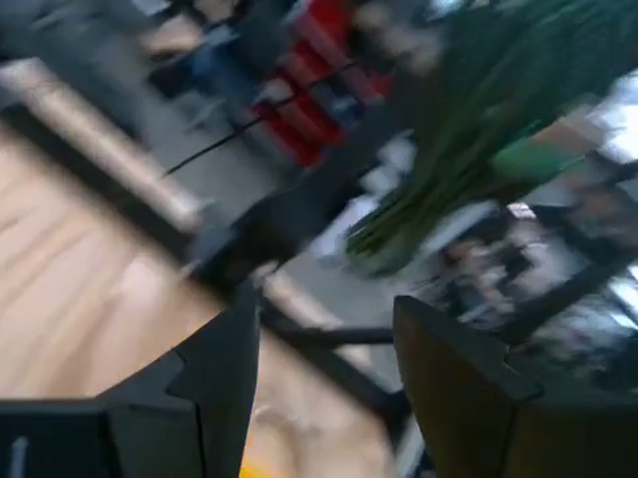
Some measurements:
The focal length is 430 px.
what depth is the point at column 194, row 140 at
(Unit: m)
Answer:
3.55
How far off is the point at column 234, row 144 from whoever took this picture in m?
Answer:
4.09
what is distance between the point at column 84, row 270 and the point at column 194, row 140
(Unit: m)
Answer:
3.34
how far away is the point at column 84, row 270 from the camera in this shot
(Unit: m)
Answer:
0.43
Say which is more distant from the camera: the point at column 61, row 299 or the point at column 116, row 113.
Answer:
point at column 116, row 113
Roughly how far is the point at column 61, row 299 from the point at column 223, row 29 in the actual scene in m?
Answer:
3.58
How far away from the viewer does the point at column 223, row 29 sit in m?
Answer:
3.45
Looking at this photo, what's the depth of the point at column 277, row 145 in m?
Answer:
4.20
